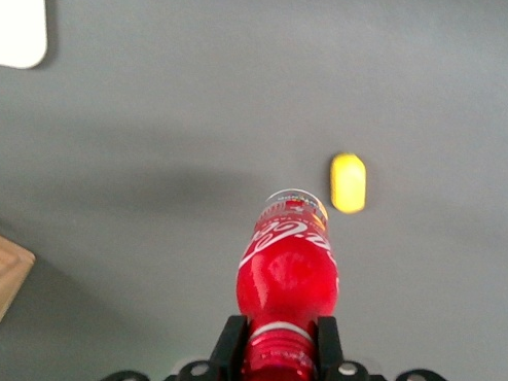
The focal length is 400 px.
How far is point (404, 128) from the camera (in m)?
0.545
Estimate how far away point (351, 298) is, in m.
0.642
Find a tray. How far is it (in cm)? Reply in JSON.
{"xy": [7, 12], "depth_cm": 46.7}
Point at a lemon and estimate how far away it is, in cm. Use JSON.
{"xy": [348, 182], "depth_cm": 52.1}
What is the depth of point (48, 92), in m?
0.504
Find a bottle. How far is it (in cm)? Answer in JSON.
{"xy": [285, 290], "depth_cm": 15.5}
